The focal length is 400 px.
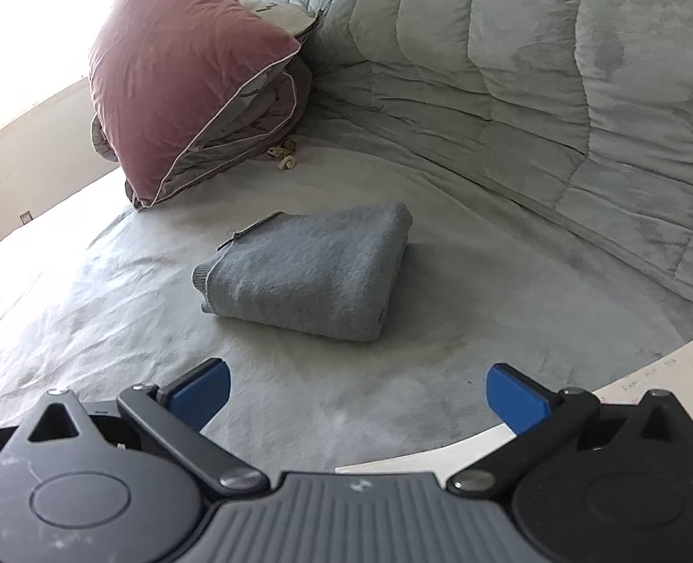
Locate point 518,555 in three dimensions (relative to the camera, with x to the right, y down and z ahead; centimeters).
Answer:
(2.3, 3.8, 4.0)

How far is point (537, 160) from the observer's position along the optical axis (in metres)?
0.357

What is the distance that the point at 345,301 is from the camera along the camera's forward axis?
0.319m

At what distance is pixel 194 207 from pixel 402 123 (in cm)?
39.4

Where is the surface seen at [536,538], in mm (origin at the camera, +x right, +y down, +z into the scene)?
(26, 37, 42)

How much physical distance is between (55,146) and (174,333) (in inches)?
84.41

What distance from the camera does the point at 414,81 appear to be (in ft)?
1.675

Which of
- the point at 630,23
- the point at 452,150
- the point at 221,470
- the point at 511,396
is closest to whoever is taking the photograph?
the point at 221,470

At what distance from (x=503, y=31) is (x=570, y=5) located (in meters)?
0.083

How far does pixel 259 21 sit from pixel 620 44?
1.670 ft

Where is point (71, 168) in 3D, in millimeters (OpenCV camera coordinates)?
(-1597, -633, 1814)

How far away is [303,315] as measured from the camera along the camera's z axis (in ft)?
1.091

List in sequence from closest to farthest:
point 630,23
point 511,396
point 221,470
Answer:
point 221,470 → point 511,396 → point 630,23

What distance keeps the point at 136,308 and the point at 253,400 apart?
24.7 centimetres

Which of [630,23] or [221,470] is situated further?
[630,23]

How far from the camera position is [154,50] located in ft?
1.705

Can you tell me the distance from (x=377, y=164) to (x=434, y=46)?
0.194 metres

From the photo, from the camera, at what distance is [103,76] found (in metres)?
0.571

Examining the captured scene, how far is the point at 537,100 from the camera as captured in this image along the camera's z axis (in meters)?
0.329

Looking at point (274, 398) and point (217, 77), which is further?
point (217, 77)

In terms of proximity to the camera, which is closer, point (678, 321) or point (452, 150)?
point (678, 321)

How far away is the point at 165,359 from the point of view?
374 mm

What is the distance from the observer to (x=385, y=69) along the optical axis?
1.806ft
